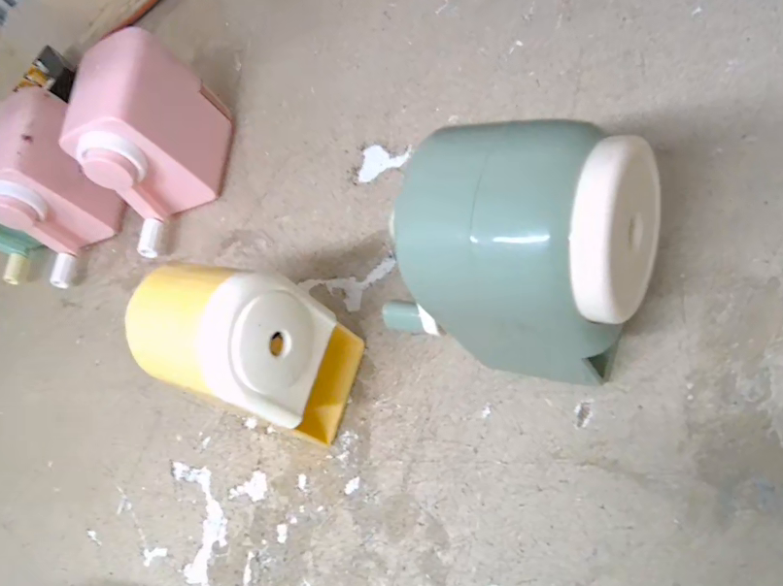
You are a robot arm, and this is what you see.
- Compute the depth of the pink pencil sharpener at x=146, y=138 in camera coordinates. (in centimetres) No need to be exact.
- 35 centimetres
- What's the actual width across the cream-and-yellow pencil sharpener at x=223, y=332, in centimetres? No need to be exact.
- 5 centimetres
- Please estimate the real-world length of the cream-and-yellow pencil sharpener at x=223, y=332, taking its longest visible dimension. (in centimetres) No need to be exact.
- 10 centimetres
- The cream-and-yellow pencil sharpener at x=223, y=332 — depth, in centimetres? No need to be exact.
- 22 centimetres
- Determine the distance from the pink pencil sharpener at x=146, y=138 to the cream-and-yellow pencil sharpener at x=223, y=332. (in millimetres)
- 180 millimetres
